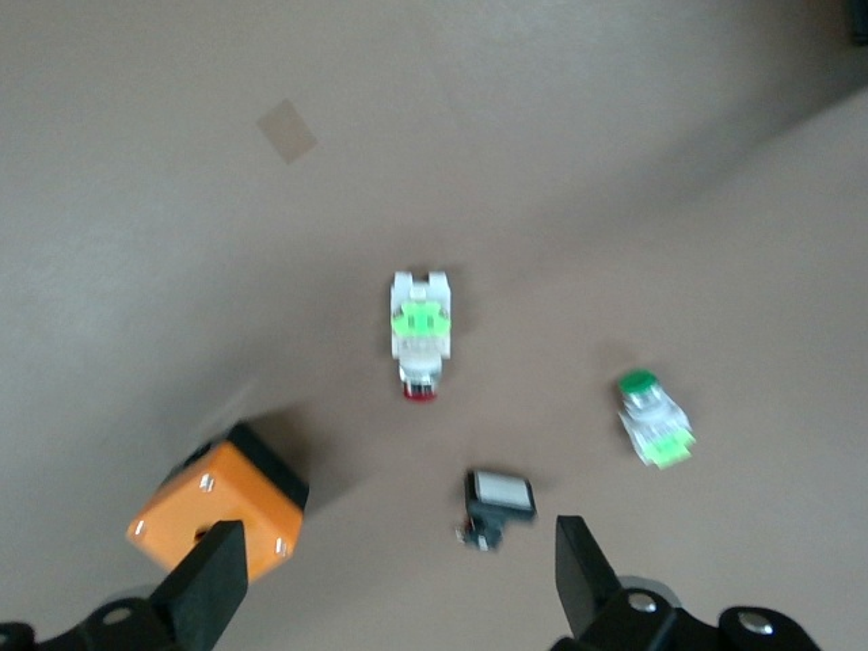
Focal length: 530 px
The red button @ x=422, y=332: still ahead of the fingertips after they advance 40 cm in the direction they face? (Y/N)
N
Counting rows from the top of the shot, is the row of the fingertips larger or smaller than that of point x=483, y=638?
smaller
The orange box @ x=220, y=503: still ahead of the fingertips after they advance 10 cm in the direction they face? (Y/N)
Y
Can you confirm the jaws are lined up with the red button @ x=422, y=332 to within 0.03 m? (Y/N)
N
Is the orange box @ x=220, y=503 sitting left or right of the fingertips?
left
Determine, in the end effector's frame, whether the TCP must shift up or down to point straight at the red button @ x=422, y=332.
up
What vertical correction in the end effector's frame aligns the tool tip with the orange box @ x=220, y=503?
down by 5.5 cm
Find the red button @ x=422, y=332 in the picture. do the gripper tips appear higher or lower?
lower
